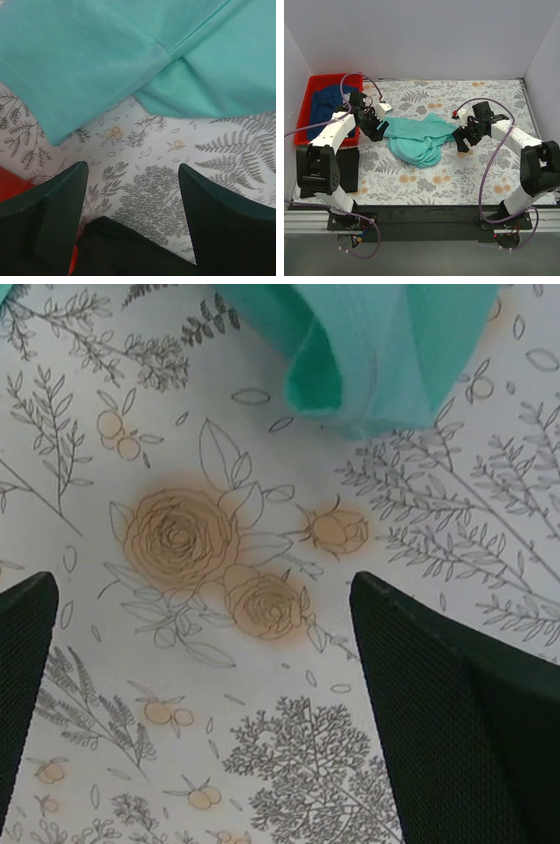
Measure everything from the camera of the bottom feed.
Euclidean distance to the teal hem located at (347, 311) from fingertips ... 7.7 centimeters
